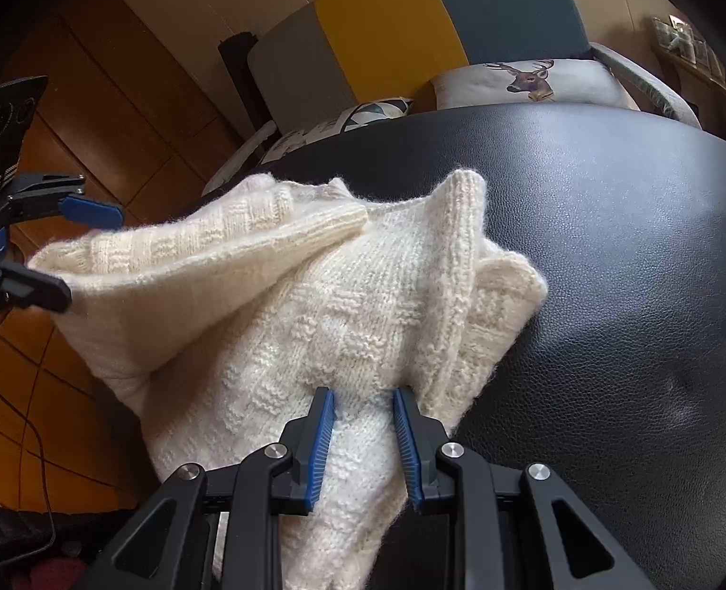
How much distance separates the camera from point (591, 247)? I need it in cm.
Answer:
12
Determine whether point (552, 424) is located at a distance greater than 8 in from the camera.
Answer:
No
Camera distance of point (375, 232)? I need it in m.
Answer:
0.17
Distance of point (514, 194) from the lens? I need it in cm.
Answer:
17
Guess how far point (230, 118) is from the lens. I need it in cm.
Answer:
126
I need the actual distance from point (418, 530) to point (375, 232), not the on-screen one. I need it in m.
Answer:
0.16
